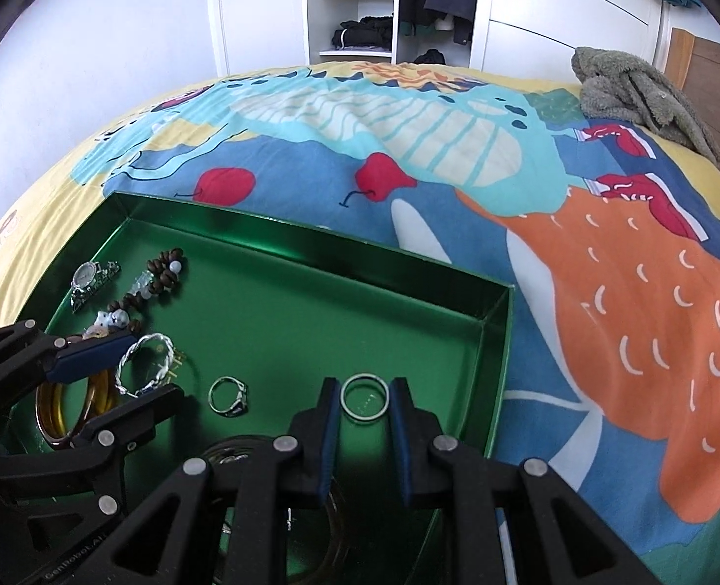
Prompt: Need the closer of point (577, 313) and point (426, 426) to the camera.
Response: point (426, 426)

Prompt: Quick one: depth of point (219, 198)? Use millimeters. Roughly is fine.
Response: 209 mm

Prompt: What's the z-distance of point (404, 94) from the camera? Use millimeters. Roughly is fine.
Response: 382 mm

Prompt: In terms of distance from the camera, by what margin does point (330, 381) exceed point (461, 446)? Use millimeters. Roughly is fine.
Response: 39 mm

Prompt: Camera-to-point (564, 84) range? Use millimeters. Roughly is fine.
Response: 502 mm

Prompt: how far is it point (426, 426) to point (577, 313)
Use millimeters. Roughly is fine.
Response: 105 mm

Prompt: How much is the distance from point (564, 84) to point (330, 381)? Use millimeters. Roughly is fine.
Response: 882 mm

